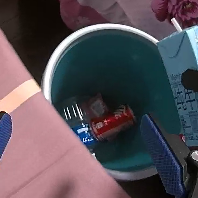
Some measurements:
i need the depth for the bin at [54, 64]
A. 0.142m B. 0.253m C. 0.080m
B
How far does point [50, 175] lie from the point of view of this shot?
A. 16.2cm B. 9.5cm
A
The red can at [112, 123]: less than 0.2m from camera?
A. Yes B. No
B
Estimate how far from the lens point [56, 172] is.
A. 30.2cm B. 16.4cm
B
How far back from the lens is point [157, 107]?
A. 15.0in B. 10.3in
A
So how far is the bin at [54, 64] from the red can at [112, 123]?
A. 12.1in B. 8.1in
B
